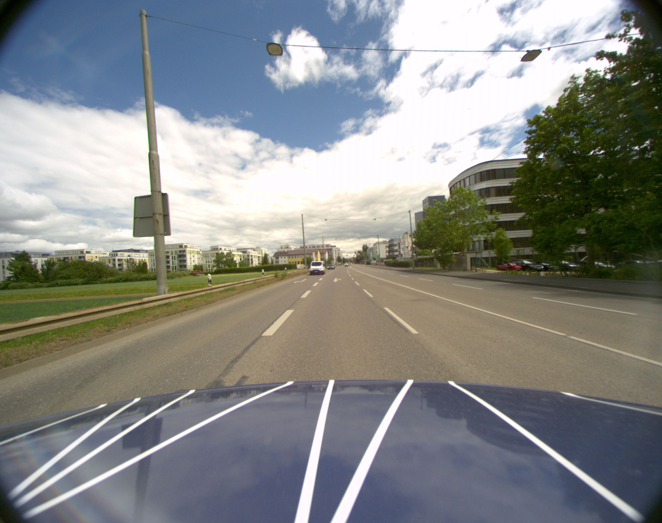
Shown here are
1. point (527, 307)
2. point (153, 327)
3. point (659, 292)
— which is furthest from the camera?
point (659, 292)

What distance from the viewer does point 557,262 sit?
613 inches

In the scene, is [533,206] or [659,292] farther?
[533,206]

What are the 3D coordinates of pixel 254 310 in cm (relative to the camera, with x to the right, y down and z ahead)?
(-298, 176, 890)

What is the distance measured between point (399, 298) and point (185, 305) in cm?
874

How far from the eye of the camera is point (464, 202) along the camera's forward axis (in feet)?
88.4

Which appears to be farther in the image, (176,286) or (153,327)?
(176,286)

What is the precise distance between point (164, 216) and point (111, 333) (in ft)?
14.6

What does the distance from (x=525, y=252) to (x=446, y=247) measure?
85.2 feet

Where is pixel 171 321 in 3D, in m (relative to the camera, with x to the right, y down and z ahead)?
(-4.76, 1.71, 6.89)

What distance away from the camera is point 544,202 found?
1719 centimetres

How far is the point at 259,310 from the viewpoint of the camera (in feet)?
28.6

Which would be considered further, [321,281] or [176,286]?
[176,286]

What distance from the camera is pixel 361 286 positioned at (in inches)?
643

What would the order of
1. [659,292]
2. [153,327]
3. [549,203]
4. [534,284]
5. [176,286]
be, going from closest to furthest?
[153,327]
[659,292]
[534,284]
[549,203]
[176,286]

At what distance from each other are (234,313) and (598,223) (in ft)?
60.5

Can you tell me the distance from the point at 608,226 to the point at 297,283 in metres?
19.9

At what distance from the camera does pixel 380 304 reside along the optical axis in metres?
9.28

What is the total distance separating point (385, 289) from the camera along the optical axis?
13.8m

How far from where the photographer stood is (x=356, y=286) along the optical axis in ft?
54.3

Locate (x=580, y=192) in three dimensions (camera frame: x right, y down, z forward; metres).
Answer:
(16.55, -4.78, 15.48)

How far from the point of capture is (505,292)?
37.0ft

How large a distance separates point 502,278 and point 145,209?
20891 millimetres
